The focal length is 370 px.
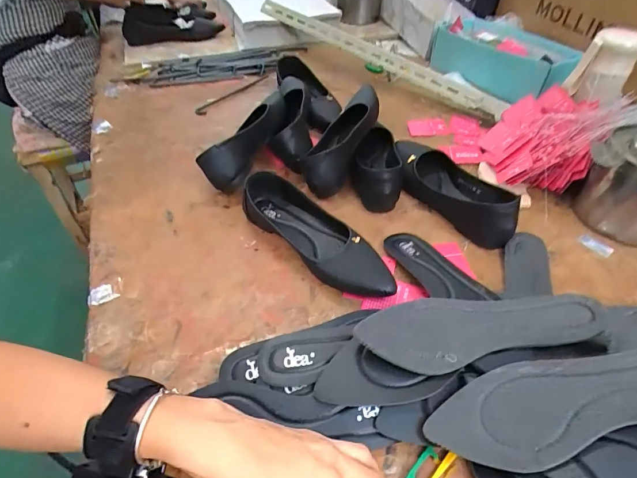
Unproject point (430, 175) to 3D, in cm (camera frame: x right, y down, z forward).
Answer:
(18.0, -10.2, 59.2)

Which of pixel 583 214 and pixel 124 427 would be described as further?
pixel 583 214

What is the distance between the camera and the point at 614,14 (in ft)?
3.730

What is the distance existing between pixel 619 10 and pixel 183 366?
1540 millimetres

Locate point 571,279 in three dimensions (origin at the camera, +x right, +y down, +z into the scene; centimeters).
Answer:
(31.4, 5.0, 45.9)

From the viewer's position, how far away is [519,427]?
0.302 meters

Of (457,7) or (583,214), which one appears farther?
(457,7)

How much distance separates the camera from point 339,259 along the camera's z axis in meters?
0.435

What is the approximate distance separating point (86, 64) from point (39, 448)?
98.7cm

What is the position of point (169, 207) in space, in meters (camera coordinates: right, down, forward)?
(-0.227, -0.049, 0.561)

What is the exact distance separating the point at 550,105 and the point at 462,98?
5.81 inches

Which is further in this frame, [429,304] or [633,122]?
[633,122]

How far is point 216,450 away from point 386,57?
80.9 centimetres

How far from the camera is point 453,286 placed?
41.6 centimetres

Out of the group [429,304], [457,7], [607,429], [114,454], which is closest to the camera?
[114,454]

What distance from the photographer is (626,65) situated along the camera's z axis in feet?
1.904

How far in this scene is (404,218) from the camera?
1.767ft

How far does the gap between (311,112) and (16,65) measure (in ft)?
2.599

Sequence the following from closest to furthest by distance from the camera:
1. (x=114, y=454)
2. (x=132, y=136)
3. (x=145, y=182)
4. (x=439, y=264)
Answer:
(x=114, y=454) → (x=439, y=264) → (x=145, y=182) → (x=132, y=136)

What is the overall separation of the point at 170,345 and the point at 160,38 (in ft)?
2.874

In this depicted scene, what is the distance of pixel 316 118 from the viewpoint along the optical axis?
27.86 inches

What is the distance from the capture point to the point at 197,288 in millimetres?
454

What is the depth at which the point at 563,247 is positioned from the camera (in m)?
0.490
